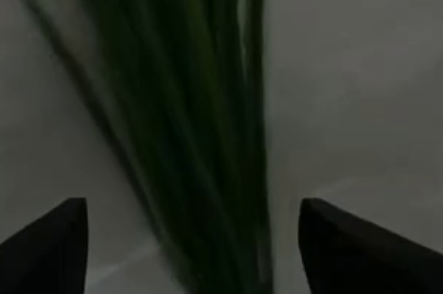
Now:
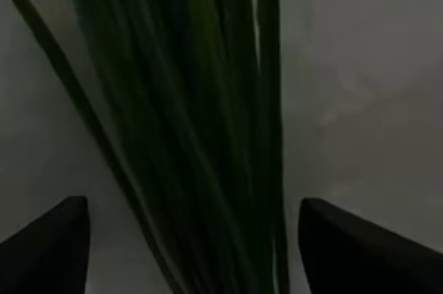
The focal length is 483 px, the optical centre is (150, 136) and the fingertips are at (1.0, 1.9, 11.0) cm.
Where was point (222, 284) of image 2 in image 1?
[219, 271]
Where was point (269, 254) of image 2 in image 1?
[254, 240]
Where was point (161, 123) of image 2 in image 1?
[172, 135]
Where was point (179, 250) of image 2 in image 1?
[183, 242]
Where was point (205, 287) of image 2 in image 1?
[202, 271]
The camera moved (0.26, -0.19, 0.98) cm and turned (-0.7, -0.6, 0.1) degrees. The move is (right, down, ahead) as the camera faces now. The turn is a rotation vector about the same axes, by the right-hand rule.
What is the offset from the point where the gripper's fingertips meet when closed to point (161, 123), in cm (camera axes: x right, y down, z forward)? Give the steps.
Same point in image 1: (172, 135)
Lens distortion: too large to triangulate
Estimated depth: about 9.5 cm
Right of the camera = (x - centre x) * depth / focal length = (161 - 150) * 9.5 / 483 = 0.2 cm
Down from the camera = (y - centre y) * depth / focal length = (123 - 136) * 9.5 / 483 = -0.3 cm
Offset = (right, down, depth) - fingertips = (0.2, -0.3, 9.5) - (1.0, 1.9, 11.0) = (-0.8, -2.2, -1.5) cm
Between the fingers? no
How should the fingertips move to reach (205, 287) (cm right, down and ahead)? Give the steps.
Same point in image 1: (202, 271)
Lens distortion: small
With the camera's turn undone = (202, 271) rotated by (0.7, 0.6, -0.1) degrees = (207, 265)
Shift in y = 265 - 287 = -22 px
Pixels from centre = 265 - 136 = 129 px
Depth = (focal length * move down - pixels from centre * move ahead) / shift = (483 * (-0.19) - 129 * 0.98) / (-22) = (-91.77 - 126.42) / (-22) = -218.19 / (-22) = 9.9 cm
Right of the camera = (x - centre x) * depth / focal length = (205 - 150) * 9.9 / 483 = 1.1 cm
Down from the camera = (y - centre y) * depth / focal length = (287 - 136) * 9.9 / 483 = 3.1 cm
Offset = (right, down, depth) - fingertips = (1.1, 3.1, 9.9) - (1.0, 1.9, 11.0) = (0.1, 1.2, -1.1) cm
Between the fingers? yes
